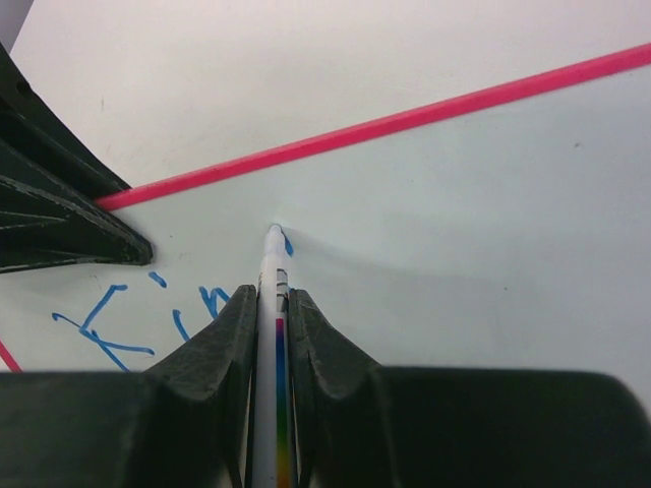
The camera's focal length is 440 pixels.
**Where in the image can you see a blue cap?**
not in the image

**Measure the straight-line distance from the point at (102, 249) to the point at (103, 346). [inches] Digits only.**
2.5

**Tell me the distance from the viewpoint to the slim white marker pen at (274, 266). [inches] Digits only.**
6.0

